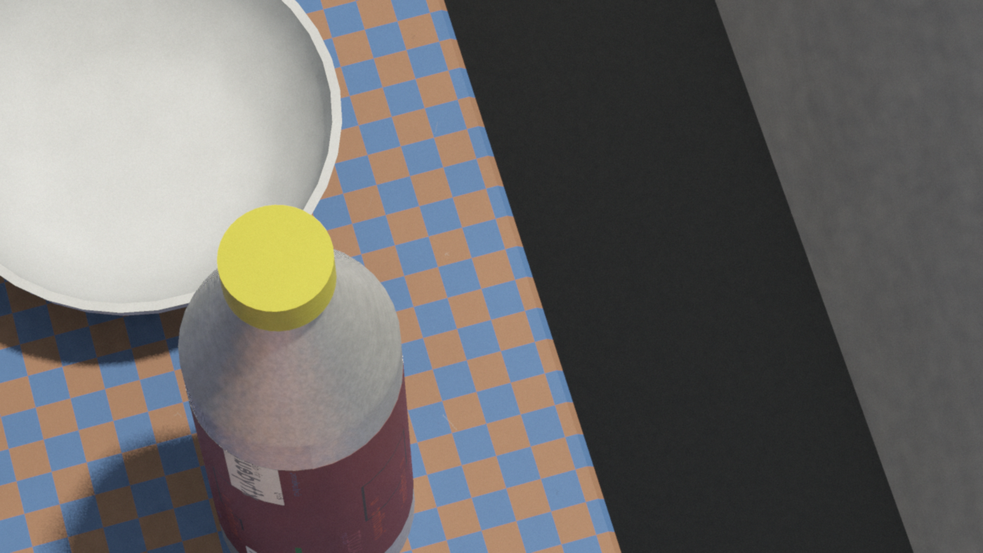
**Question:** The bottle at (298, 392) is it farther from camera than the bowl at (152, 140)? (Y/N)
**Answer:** N

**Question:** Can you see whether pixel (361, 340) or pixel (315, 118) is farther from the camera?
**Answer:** Pixel (315, 118)

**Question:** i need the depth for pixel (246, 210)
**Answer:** 40.7 inches

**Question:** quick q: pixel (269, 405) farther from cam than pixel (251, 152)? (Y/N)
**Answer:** N

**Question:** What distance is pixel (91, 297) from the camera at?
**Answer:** 39.6 inches

